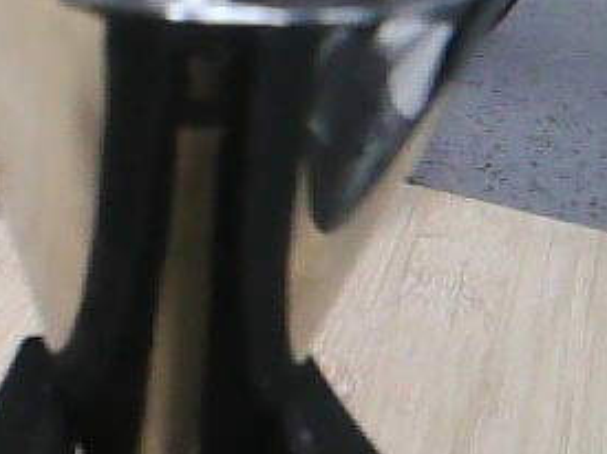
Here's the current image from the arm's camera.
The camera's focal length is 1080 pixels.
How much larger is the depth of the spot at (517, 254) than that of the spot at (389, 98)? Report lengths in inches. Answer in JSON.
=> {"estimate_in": 7.6}
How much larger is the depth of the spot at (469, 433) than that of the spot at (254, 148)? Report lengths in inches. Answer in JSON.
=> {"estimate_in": 5.6}
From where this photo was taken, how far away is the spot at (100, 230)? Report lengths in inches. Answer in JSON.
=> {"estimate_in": 2.9}
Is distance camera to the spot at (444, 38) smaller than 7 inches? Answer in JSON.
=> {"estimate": true}
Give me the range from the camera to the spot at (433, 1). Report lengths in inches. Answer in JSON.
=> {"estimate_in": 2.7}
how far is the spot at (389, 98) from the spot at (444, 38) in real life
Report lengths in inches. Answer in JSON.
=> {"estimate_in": 0.2}
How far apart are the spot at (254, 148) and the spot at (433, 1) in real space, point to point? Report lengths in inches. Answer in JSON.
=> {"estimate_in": 0.6}
